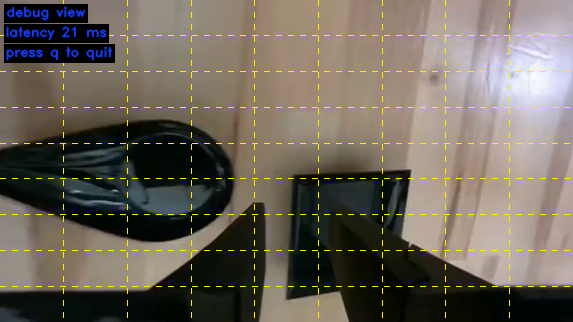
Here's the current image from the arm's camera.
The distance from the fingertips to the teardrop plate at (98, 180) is 3.0 in.
